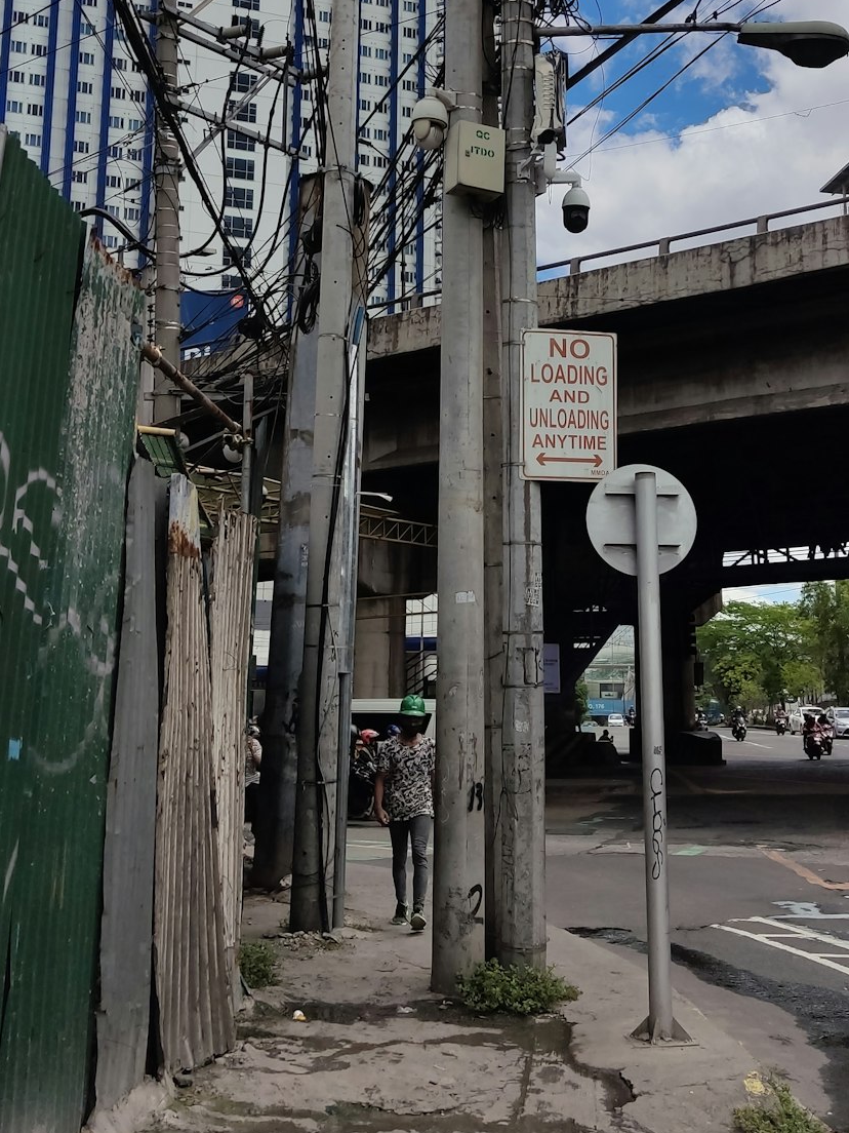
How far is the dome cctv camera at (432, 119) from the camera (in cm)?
763.3
